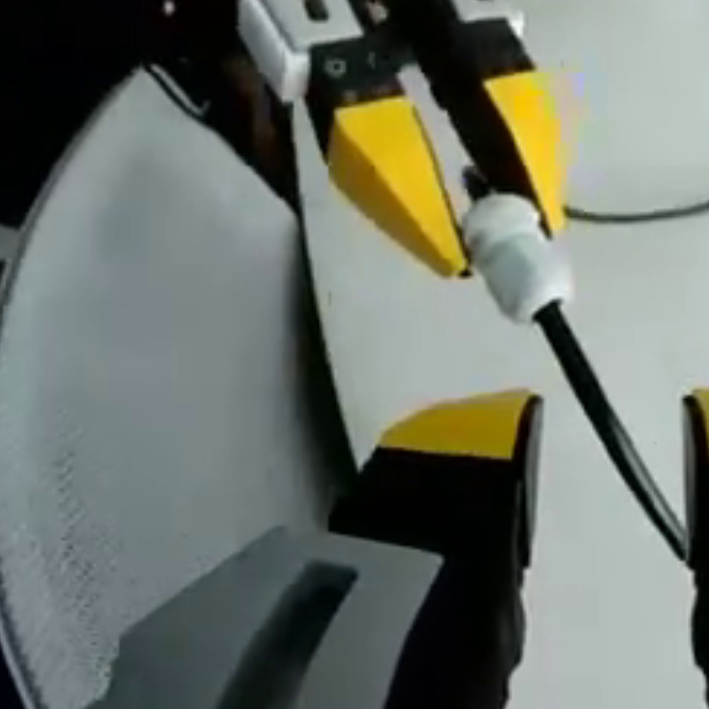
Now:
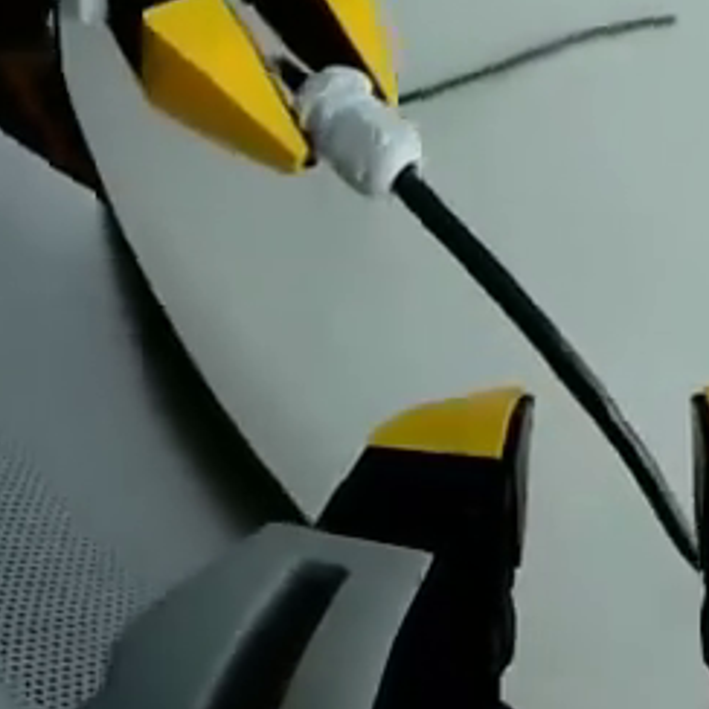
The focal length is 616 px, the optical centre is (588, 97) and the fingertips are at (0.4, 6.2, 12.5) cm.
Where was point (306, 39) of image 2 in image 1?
[488, 159]
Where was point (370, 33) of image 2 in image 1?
[547, 167]
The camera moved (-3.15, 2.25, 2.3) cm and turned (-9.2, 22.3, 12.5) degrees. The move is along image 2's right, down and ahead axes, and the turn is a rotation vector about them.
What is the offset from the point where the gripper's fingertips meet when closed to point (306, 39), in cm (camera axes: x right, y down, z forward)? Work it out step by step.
In image 1: (488, 159)
Lens distortion: too large to triangulate
Depth ≈ 13.9 cm
Right of the camera ≈ -6.9 cm
Down from the camera ≈ -1.4 cm
Offset = (right, down, depth) − fingertips = (-6.9, -1.4, 13.9) − (0.4, 6.2, 12.5) = (-7.3, -7.6, 1.4) cm
Between the fingers? no
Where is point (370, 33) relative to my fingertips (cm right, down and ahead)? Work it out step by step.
In image 1: (547, 167)
Lens distortion: too large to triangulate
Depth ≈ 13.7 cm
Right of the camera ≈ -5.1 cm
Down from the camera ≈ -1.5 cm
Offset = (right, down, depth) − fingertips = (-5.1, -1.5, 13.7) − (0.4, 6.2, 12.5) = (-5.5, -7.7, 1.2) cm
Between the fingers? no
